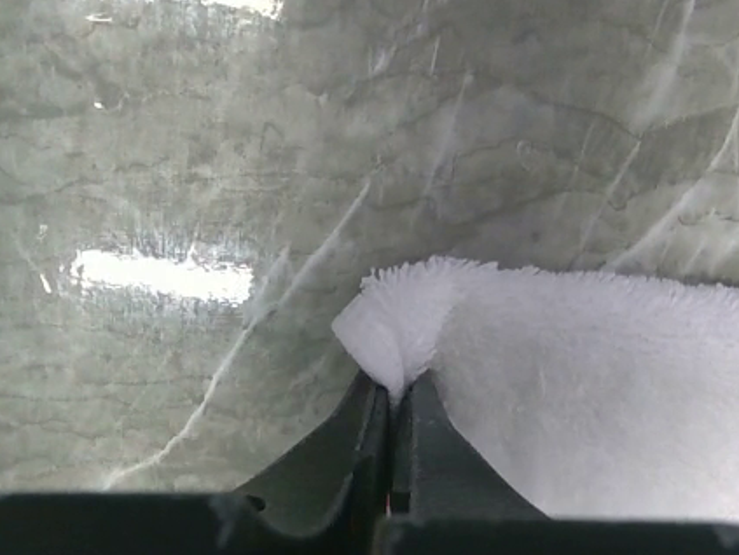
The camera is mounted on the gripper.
> Can you tell how far the towel at (676, 384) is from the camera in cm? Digits only.
14.6
> Estimate how far from the lens the spot at (290, 239) is. Use cm. Digits only.
14.2
> camera to the spot at (701, 295) distance pls
Use cm. Digits only.
14.5
> distance camera the spot at (379, 288)
Use cm. Digits only.
14.5
> What depth would a depth sensor at the camera report for the spot at (123, 14) in cm? Digits only.
12.7
> distance from camera to the spot at (615, 274) in cm? Digits only.
14.6
> Is distance camera to the spot at (166, 315) smaller than 24 centimeters? Reply YES or NO.
YES
> Guess how far the spot at (622, 171) is from the lens. Use cm. Digits only.
13.8
